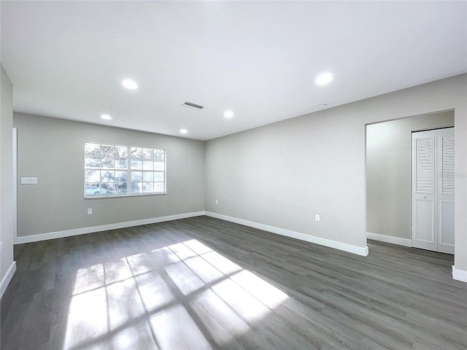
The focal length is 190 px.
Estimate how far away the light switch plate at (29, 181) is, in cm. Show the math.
Opposite edges: (20, 180), (37, 180)
Real size ≈ 33.8 cm
Size in pixels = 37 - 20 = 17 px
Distance from the camera = focal length * real size / size in pixels = 190 * 33.8 / 17 = 377.8 cm
